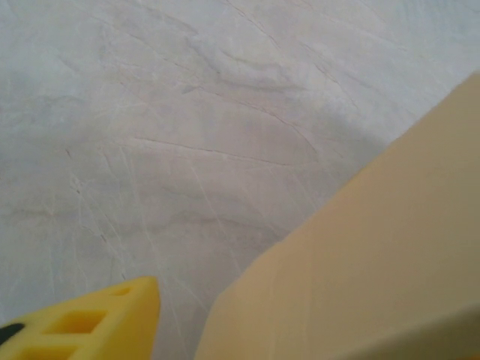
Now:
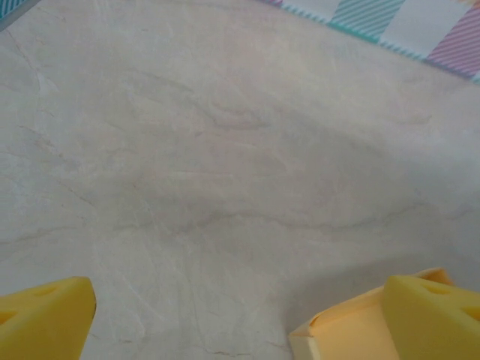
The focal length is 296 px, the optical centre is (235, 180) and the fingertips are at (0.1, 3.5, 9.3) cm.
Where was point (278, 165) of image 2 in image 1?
[307, 150]
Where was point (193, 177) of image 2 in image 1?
[161, 151]
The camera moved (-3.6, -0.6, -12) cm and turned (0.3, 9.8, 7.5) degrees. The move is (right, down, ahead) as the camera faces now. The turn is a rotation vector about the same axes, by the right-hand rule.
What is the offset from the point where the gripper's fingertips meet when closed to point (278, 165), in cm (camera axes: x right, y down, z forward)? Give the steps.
Match in image 1: (307, 150)
Lens distortion: small
With the camera's turn undone = (307, 150) rotated by (-0.3, -9.8, -7.5) degrees = (251, 147)
Disparity in x = 251 - 278 = -27 px
Pixels from centre = 251 - 235 = 16 px
Depth = (focal length * move right - pixels from centre * move ahead) / disparity = (296 * (-3.6) - 16 * (-12)) / (-27) = (-1065.6 - (-192)) / (-27) = -873.6 / (-27) = 32.4 cm
Right of the camera = (x - centre x) * depth / focal length = (278 - 235) * 32.4 / 296 = 4.7 cm
Down from the camera = (y - centre y) * depth / focal length = (165 - 180) * 32.4 / 296 = -1.6 cm
From the fingertips = (right, down, depth) - fingertips = (4.7, -1.6, 32.4) - (0.1, 3.5, 9.3) = (4.6, -5.1, 23.1) cm
Would closing now pinch that exact spot? no
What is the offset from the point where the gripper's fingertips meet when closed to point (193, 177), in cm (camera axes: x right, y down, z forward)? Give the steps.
Match in image 1: (161, 151)
Lens distortion: small
With the camera's turn undone = (161, 151) rotated by (-0.3, -9.8, -7.5) degrees = (101, 165)
Disparity in x = 101 - 193 = -92 px
Pixels from centre = 101 - 235 = -134 px
Depth = (focal length * move right - pixels from centre * move ahead) / disparity = (296 * (-3.6) - (-134) * (-12)) / (-92) = (-1065.6 - 1608) / (-92) = -2673.6 / (-92) = 29.1 cm
Right of the camera = (x - centre x) * depth / focal length = (193 - 235) * 29.1 / 296 = -4.1 cm
Down from the camera = (y - centre y) * depth / focal length = (177 - 180) * 29.1 / 296 = -0.3 cm
From the fingertips = (right, down, depth) - fingertips = (-4.1, -0.3, 29.1) - (0.1, 3.5, 9.3) = (-4.2, -3.8, 19.8) cm
Would closing now pinch that exact spot? no
